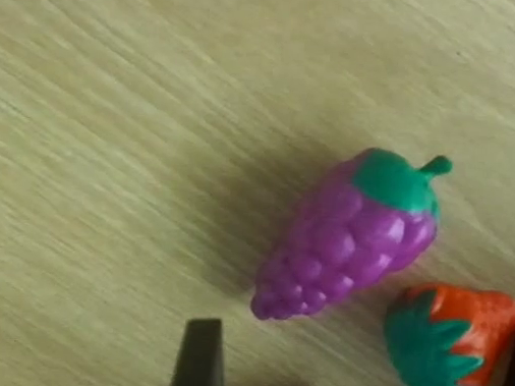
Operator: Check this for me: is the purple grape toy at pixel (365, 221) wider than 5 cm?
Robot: No.
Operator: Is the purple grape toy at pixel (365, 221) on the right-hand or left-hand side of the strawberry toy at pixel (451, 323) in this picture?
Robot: left
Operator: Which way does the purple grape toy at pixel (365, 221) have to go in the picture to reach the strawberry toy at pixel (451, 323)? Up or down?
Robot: down
